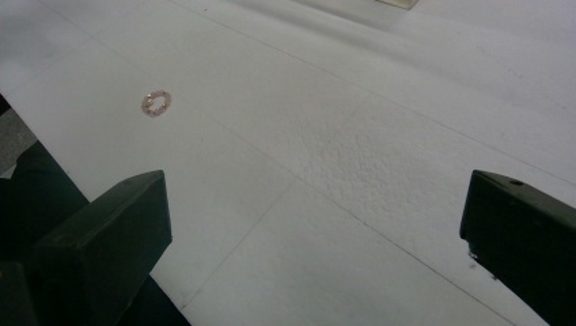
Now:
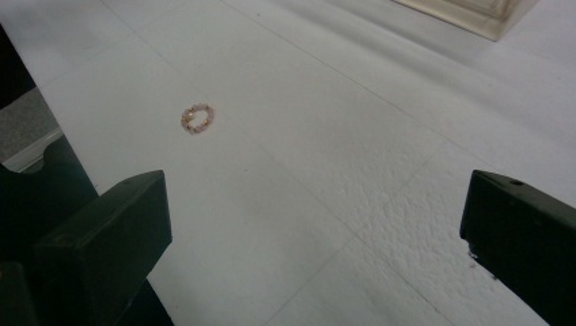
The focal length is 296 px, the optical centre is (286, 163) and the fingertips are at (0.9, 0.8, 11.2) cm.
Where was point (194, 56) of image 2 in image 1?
[149, 51]
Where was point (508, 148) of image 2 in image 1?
[421, 93]
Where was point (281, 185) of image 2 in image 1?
[233, 147]
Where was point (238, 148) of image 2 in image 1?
[194, 123]
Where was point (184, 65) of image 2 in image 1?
[140, 60]
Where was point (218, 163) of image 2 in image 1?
[177, 138]
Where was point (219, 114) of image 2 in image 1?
[175, 97]
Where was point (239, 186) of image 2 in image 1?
[197, 154]
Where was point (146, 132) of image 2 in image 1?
[110, 121]
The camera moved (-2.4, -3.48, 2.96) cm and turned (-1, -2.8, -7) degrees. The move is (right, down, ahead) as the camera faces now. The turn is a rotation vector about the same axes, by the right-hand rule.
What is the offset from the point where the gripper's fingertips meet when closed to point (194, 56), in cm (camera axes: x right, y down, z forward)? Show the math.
Same point in image 1: (149, 51)
Lens distortion: small
Without the rotation = (149, 51) rotated by (1, 2.8, 7) degrees = (180, 33)
Disparity in y = 33 - 56 = -23 px
Pixels from centre = 33 - 163 = -130 px
Depth = (focal length * move down - pixels from centre * move ahead) / disparity = (296 * (-3.48) - (-130) * 2.96) / (-23) = (-1030.08 - (-384.8)) / (-23) = -645.28 / (-23) = 28.1 cm
Right of the camera = (x - centre x) * depth / focal length = (194 - 286) * 28.1 / 296 = -8.7 cm
Down from the camera = (y - centre y) * depth / focal length = (56 - 163) * 28.1 / 296 = -10.2 cm
From the fingertips = (right, down, depth) - fingertips = (-8.7, -10.2, 28.1) - (0.9, 0.8, 11.2) = (-9.6, -11.0, 16.9) cm
Would closing now pinch that exact spot? no
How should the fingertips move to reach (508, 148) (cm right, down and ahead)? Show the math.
Same point in image 1: (421, 93)
Lens distortion: small
Without the rotation = (421, 93) rotated by (1, 2.8, 7) degrees = (448, 104)
Disparity in x = 448 - 508 = -60 px
Pixels from centre = 448 - 286 = 162 px
Depth = (focal length * move right - pixels from centre * move ahead) / disparity = (296 * (-2.4) - 162 * 2.96) / (-60) = (-710.4 - 479.52) / (-60) = -1189.92 / (-60) = 19.8 cm
Right of the camera: about 15.0 cm
Down from the camera: about -1.0 cm
From the fingertips = (right, down, depth) - fingertips = (15.0, -1.0, 19.8) - (0.9, 0.8, 11.2) = (14.1, -1.8, 8.6) cm
Would closing now pinch that exact spot? no
